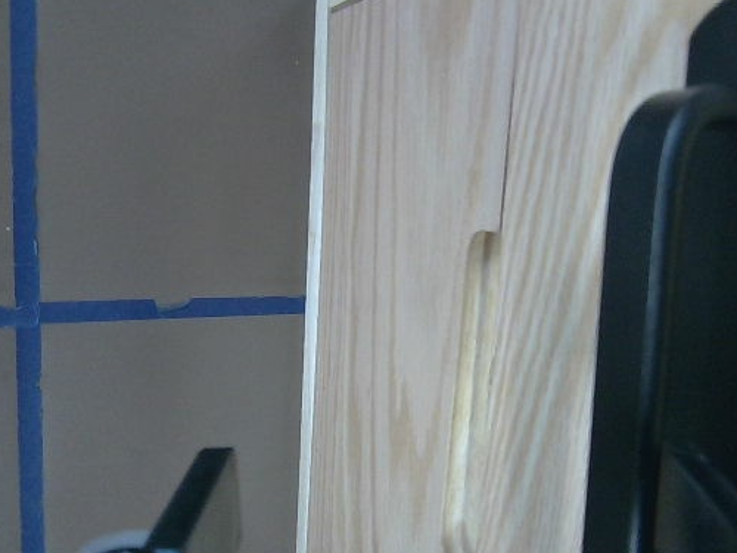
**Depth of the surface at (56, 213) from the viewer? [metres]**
0.303 metres

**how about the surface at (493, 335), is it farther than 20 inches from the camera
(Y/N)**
N

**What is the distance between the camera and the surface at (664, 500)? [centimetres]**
13.3 centimetres

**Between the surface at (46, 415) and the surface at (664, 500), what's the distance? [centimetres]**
27.2 centimetres

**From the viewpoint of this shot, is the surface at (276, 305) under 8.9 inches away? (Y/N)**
N

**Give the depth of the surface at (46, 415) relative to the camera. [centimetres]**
31.3 centimetres

